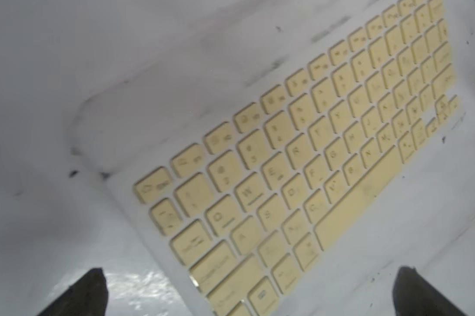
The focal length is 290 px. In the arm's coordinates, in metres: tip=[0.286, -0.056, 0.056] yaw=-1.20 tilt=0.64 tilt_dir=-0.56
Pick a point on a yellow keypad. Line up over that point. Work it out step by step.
Yellow keypad: pixel (248, 201)
Going straight down, the gripper lands at: (198, 225)
Gap right in the picture ≈ 0.027 m
Gap up in the picture ≈ 0.006 m
Picture right, in the arm's axes = (cos(yaw), sin(yaw)) = (cos(-1.20), sin(-1.20)) = (0.362, -0.932)
Picture up, in the arm's axes = (-sin(yaw), cos(yaw)) = (0.932, 0.362)
Move = gap right × picture right + gap up × picture up = 0.027 × (0.362, -0.932) + 0.006 × (0.932, 0.362) = (0.015, -0.023) m
Goal = tip + move = (0.286, -0.056) + (0.015, -0.023) = (0.301, -0.079) m
Distance to move = √(0.015² + (-0.023)²) = 0.027 m
Already lined up (within 0.02 m)? 0.027 ≥ 0.02, so no
